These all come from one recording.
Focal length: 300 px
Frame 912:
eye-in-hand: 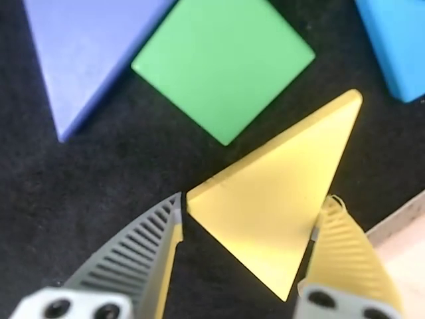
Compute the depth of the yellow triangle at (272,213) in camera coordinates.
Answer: 11.4 centimeters.
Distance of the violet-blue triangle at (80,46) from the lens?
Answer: 8.8 centimeters.
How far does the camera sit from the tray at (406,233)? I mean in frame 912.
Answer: 11.9 centimeters.
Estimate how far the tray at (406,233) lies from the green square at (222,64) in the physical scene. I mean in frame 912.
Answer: 9.9 centimeters.
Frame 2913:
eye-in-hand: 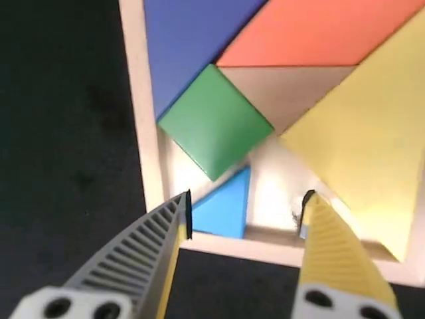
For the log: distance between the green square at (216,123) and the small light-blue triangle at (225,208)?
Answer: 4.0 centimeters.
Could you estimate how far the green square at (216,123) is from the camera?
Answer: 13.0 centimeters.
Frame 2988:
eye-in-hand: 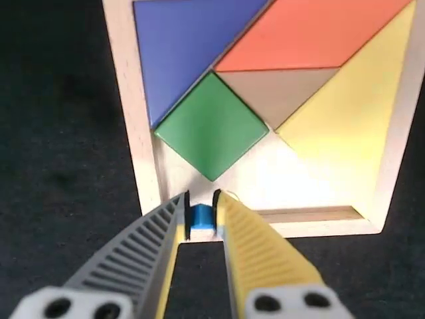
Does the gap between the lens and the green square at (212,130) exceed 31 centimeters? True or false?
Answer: False.
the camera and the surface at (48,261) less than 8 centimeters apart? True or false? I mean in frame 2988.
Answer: False.
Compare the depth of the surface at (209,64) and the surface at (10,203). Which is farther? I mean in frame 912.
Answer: The surface at (10,203).
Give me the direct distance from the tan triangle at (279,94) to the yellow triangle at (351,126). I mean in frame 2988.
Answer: 3.6 centimeters.
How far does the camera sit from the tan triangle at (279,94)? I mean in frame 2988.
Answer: 12.5 centimeters.
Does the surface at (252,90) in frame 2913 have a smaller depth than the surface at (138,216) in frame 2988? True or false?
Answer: True.
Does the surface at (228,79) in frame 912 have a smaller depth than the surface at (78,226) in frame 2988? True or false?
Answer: True.
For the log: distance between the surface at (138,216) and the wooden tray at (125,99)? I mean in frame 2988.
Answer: 6.1 centimeters.
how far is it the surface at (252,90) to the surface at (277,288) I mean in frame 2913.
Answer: 9.7 centimeters.
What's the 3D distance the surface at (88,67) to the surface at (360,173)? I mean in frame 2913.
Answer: 12.8 centimeters.
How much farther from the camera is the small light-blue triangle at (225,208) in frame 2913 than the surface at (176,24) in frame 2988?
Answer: 2.6 centimeters.
